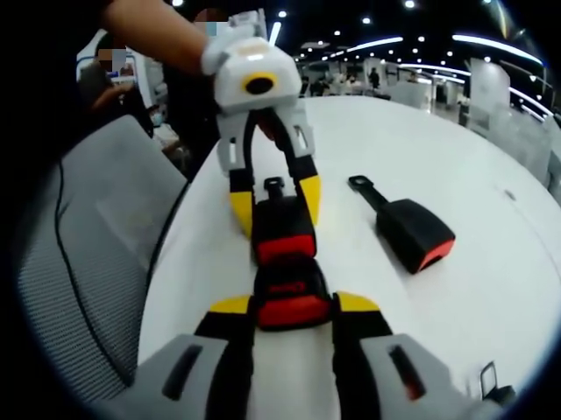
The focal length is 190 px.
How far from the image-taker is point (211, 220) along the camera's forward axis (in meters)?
0.217

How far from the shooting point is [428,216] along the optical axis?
0.130 m

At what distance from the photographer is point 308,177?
0.562 feet

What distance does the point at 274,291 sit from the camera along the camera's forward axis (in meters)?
0.107

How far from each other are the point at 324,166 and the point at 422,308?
239mm

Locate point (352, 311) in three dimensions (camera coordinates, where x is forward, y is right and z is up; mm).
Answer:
(82, 34, -51)

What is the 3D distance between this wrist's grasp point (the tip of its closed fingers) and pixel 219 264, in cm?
7.8

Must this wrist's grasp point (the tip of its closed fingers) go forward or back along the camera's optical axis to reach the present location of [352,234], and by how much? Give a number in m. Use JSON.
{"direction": "forward", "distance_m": 0.045}

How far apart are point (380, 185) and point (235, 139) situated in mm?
190

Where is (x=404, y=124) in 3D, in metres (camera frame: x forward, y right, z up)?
(0.483, 0.401, 0.306)

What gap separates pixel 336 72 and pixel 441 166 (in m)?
5.715

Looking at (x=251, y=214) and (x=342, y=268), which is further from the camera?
(x=251, y=214)

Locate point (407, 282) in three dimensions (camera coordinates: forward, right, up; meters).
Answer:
(0.121, 0.098, -0.055)

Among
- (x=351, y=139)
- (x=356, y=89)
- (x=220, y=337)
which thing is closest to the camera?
(x=220, y=337)

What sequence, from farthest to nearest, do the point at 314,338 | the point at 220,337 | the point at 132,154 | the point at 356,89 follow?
the point at 356,89 > the point at 132,154 > the point at 314,338 > the point at 220,337

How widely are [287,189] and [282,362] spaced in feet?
0.655

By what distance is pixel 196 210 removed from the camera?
0.783ft

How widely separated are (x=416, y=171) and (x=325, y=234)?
0.211 m

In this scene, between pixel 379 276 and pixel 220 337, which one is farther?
pixel 379 276

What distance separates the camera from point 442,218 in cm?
16.3

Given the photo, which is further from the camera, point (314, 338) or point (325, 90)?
point (325, 90)

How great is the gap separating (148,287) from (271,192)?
189mm

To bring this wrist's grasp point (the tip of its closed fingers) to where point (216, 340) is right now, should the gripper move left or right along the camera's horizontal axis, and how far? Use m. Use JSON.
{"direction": "left", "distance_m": 0.032}

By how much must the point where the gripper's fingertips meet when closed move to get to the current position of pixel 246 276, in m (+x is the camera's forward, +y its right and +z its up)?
(0.025, -0.038, 0.009)

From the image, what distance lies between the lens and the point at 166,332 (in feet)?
0.356

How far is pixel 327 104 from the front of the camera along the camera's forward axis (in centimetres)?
86.1

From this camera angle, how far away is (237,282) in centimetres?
14.6
